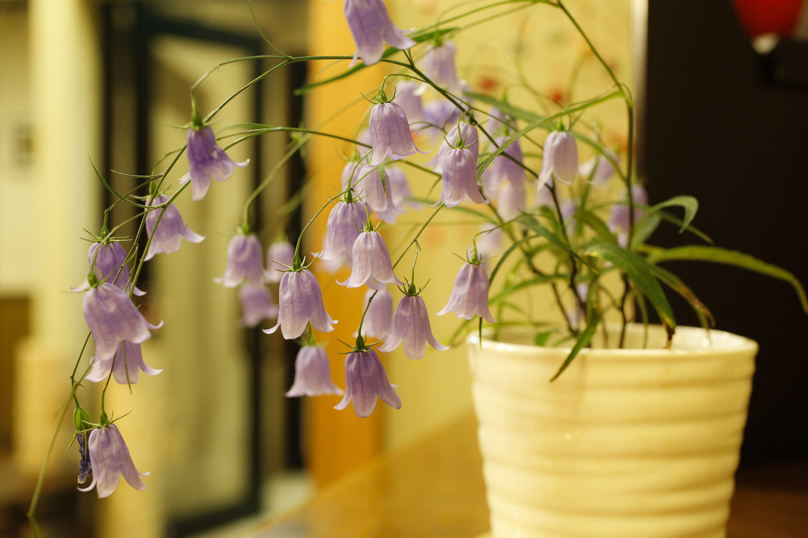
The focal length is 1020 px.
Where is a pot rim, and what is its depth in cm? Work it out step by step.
Pixel: (628, 352)
Endpoints: (468, 342), (756, 342)
Apparent span = 756 - 468 = 288 px
Physical span ≈ 11.6 cm
Distance = focal length × physical span / apparent span = 1020 × 11.6 / 288 = 41.1 cm
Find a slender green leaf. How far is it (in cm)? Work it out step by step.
Pixel: (580, 342)
Endpoints: (552, 381), (598, 313)
Apparent span = √((598 - 552)² + (381 - 313)²) = 82 px
Physical span ≈ 3.1 cm
Distance = focal length × physical span / apparent span = 1020 × 3.1 / 82 = 38.6 cm
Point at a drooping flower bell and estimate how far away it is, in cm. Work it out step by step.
Pixel: (411, 327)
Endpoints: (410, 282), (412, 358)
Apparent span = √((412 - 410)² + (358 - 282)²) = 76 px
Physical span ≈ 2.6 cm
Distance = focal length × physical span / apparent span = 1020 × 2.6 / 76 = 34.9 cm
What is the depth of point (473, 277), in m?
0.36
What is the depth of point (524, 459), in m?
0.41
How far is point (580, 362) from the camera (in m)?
0.39
